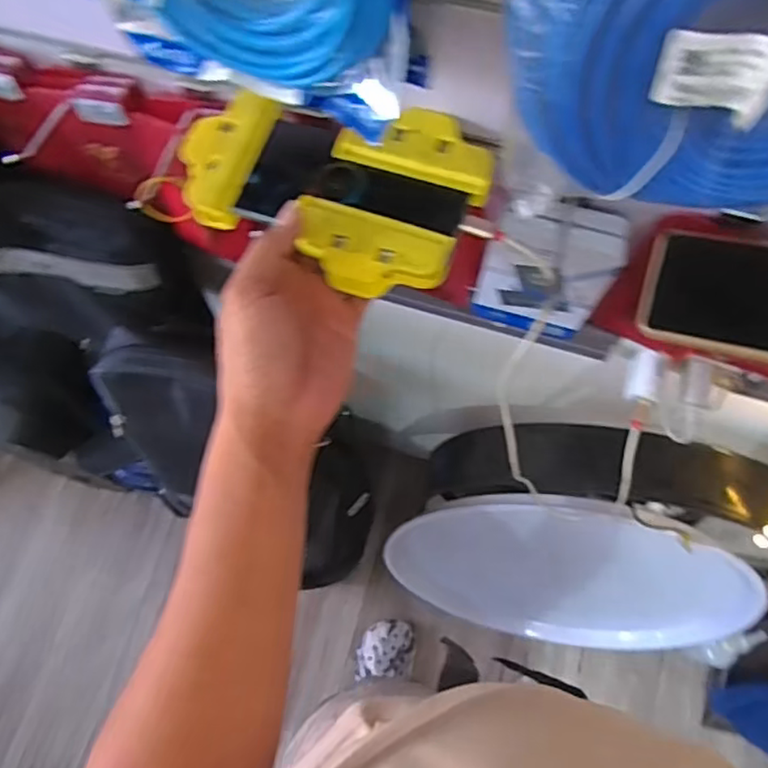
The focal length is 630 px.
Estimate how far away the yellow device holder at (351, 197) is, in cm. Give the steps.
Endpoints: (180, 158), (492, 187)
True size ~ 19.7 cm
Apparent size = sqrt((492 - 180)**2 + (187 - 158)**2) = 313 px
Depth = focal length * true size / apparent size = 630 * 19.7 / 313 = 39.7 cm
